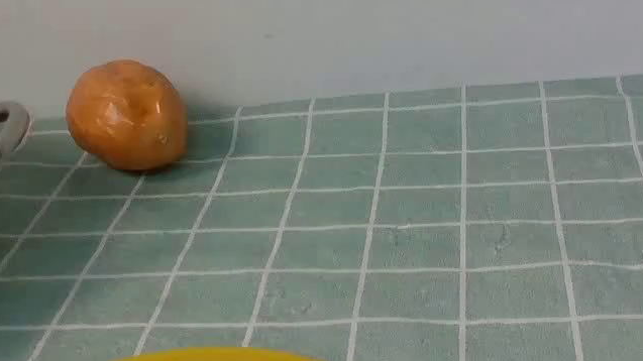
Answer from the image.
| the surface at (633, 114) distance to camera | 502 mm |
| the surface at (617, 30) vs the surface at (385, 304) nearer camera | the surface at (385, 304) |
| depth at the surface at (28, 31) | 583 mm |
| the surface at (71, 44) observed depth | 584 mm |
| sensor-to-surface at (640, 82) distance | 531 mm |
